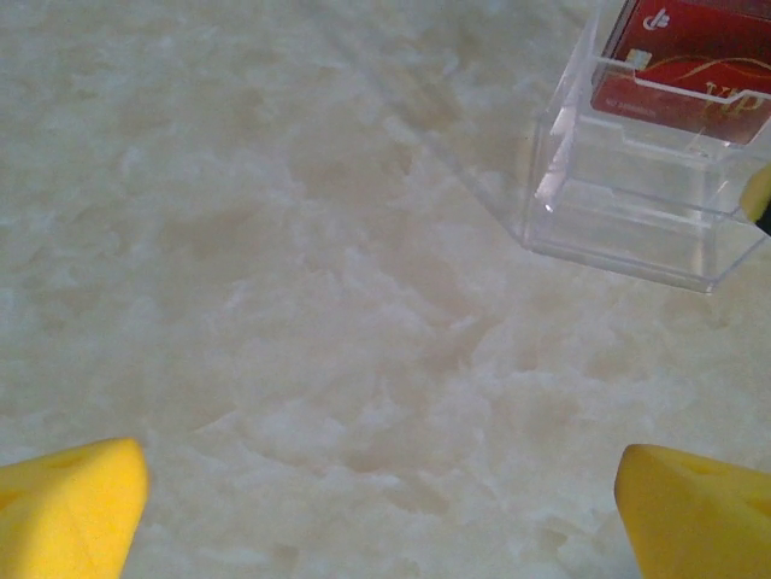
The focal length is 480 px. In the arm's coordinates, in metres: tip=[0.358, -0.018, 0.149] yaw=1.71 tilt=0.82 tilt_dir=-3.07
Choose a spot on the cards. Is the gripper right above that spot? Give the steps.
Cards: pixel (687, 66)
Where the gripper would land: (359, 471)
Offset right in the image ≈ 0.156 m
Offset up in the image ≈ 0.186 m
Image right, in the arm's axes = (cos(yaw), sin(yaw)) = (cos(1.71), sin(1.71)) = (-0.139, 0.990)
Image up, in the arm's axes = (-sin(yaw), cos(yaw)) = (-0.990, -0.139)
Move = offset right × image right + offset up × image up = 0.156 × (-0.139, 0.990) + 0.186 × (-0.990, -0.139) = (-0.206, 0.129) m
Target = tip + move = (0.358, -0.018) + (-0.206, 0.129) = (0.152, 0.111) m
Length of the move = √((-0.206)² + 0.129²) = 0.243 m
Lined up (within 0.02 m)? 0.243 ≥ 0.02, so no
